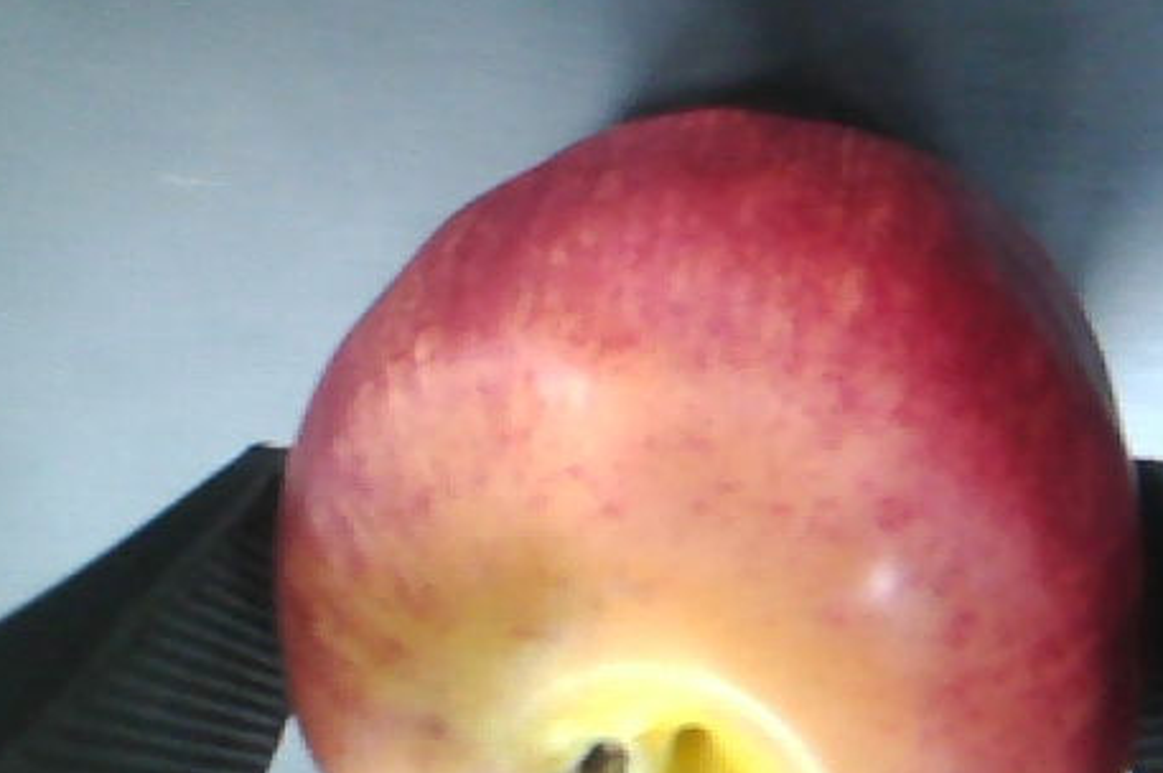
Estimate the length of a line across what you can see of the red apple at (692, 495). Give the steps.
True size ≈ 6.7 cm
Edge pixels: (286, 495), (1133, 495)
Size in the image = 1133 - 286 = 847 px
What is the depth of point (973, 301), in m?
0.097
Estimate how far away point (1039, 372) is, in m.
0.097
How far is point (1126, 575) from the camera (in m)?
0.099
